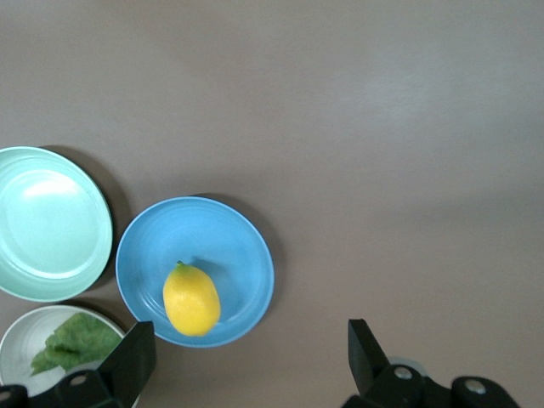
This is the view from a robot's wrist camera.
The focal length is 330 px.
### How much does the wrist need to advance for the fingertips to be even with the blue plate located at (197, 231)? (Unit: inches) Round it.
10

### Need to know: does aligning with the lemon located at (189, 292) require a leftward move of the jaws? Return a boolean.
true

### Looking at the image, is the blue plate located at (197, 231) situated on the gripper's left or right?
left

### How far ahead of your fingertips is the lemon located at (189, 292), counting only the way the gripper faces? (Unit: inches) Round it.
8

